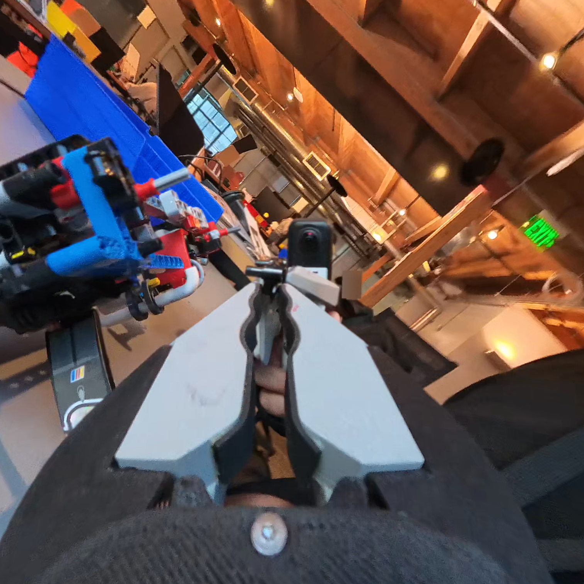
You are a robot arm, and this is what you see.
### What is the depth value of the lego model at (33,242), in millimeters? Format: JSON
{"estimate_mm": 109}

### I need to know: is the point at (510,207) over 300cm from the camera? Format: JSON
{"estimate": true}

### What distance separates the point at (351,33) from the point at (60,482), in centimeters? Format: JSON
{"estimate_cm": 490.5}

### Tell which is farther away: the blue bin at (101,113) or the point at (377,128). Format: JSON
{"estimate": "point at (377,128)"}

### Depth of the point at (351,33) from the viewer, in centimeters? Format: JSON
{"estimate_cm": 390.6}

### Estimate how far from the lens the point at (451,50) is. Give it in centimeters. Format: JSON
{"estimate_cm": 356.0}

